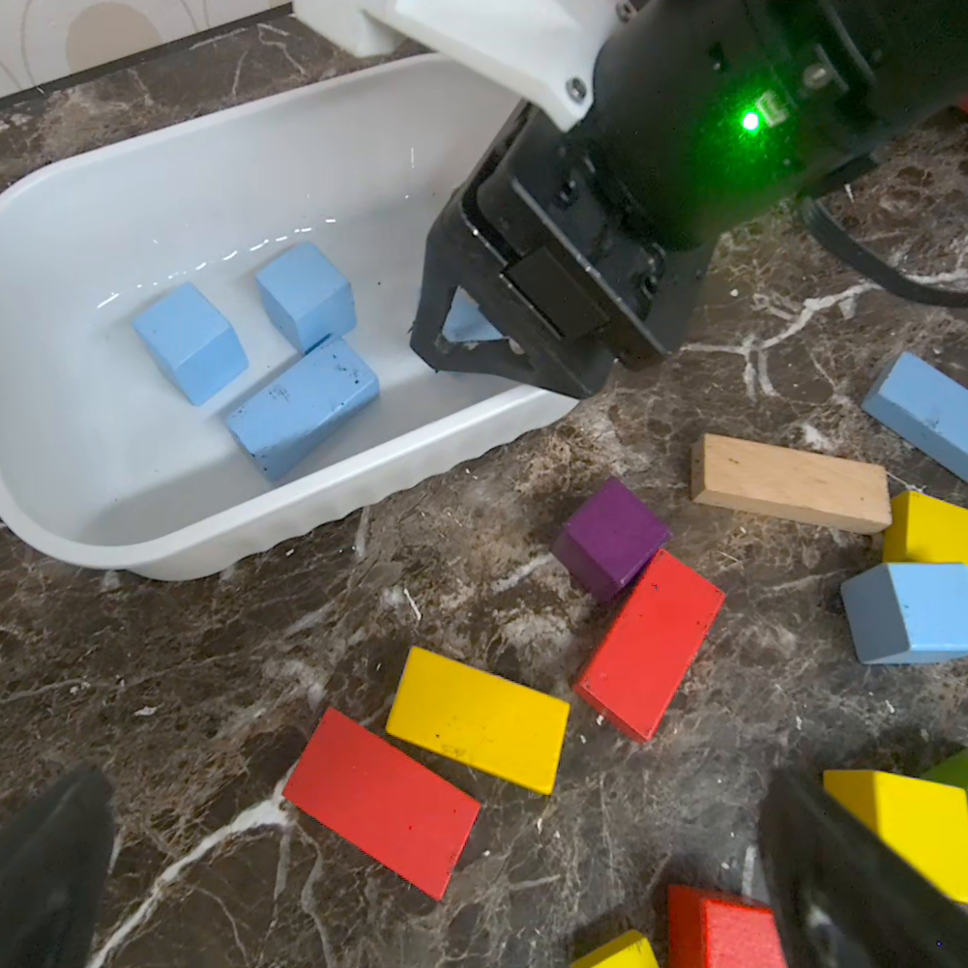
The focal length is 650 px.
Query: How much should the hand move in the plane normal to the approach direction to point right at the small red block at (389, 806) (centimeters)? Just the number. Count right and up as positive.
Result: [-1.6, -11.0]
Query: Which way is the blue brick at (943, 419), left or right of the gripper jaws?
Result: right
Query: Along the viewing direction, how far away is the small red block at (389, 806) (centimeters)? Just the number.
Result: 21.3
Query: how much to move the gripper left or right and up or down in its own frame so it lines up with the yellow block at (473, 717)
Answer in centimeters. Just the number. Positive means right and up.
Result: [1.2, -9.5]
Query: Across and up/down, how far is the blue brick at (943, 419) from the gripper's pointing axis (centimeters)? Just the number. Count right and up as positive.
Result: [21.8, -3.2]
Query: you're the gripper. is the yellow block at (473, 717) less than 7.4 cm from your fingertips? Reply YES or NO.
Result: NO
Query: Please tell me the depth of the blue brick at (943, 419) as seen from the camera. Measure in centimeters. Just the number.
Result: 27.9
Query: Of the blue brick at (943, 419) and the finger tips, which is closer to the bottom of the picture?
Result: the finger tips
